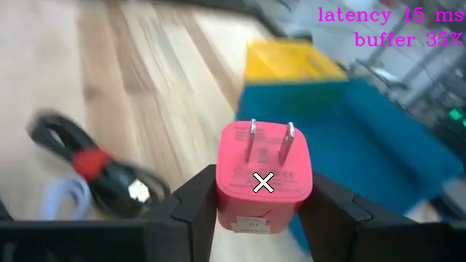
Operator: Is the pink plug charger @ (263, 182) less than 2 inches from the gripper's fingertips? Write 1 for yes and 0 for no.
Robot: 1
